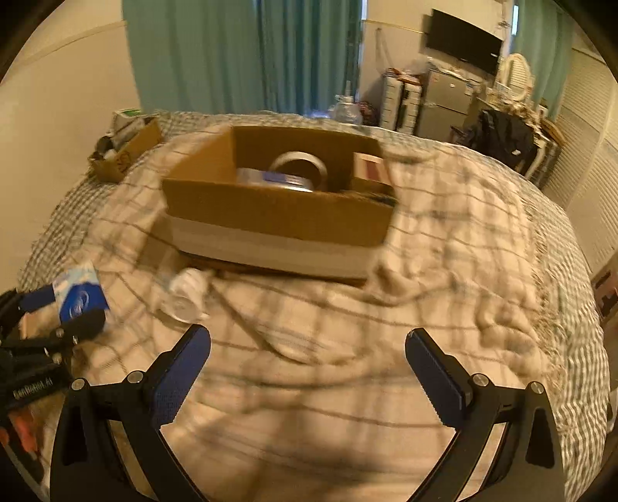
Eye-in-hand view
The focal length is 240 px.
How far into the scene is point column 469, row 324, counting from the camera, in mm? Just the number.
=> 221
What is the depth value of point column 262, row 323, in mm? Just the number.
=> 210
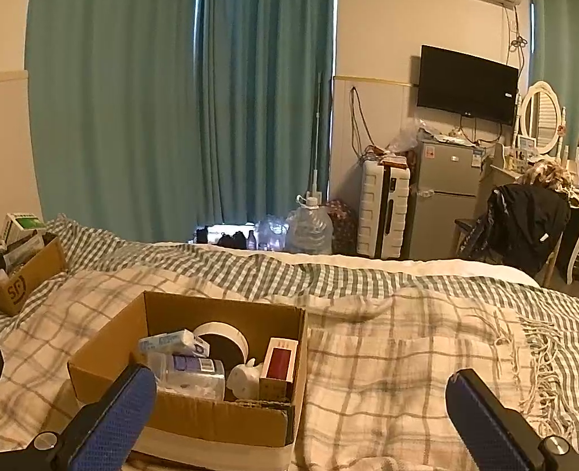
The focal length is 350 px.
How far into the scene is point column 526, row 17, counting from the camera, in mm? Just the number.
=> 1776
What is the depth value of point column 368, row 227, in mm? Just the number.
=> 2094
